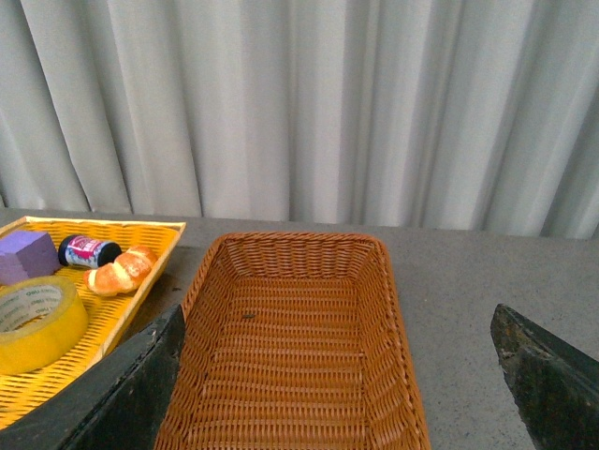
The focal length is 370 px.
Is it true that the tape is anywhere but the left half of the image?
No.
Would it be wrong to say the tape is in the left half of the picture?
No.
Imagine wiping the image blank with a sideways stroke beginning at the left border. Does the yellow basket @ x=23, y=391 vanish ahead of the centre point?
Yes.
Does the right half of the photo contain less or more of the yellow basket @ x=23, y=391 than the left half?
Less.
